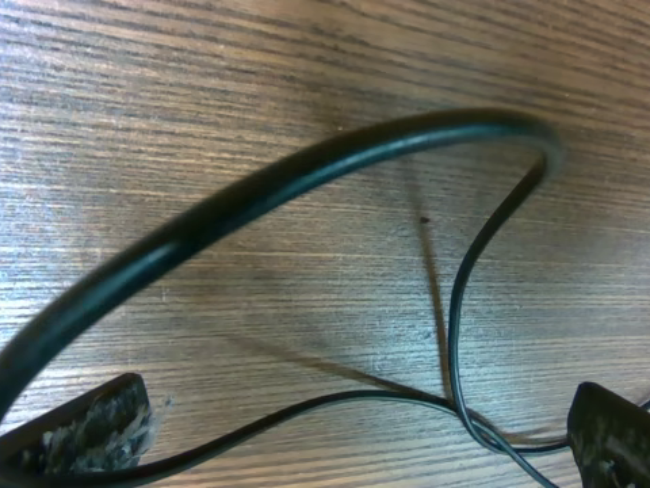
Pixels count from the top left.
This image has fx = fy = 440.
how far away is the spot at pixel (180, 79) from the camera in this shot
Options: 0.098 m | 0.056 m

0.098 m

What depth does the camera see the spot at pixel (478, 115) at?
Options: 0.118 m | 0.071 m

0.118 m

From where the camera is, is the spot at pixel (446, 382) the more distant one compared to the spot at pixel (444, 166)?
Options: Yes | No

Yes

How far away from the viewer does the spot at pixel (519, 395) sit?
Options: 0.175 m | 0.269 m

0.175 m

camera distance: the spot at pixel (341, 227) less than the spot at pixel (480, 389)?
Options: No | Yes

Yes

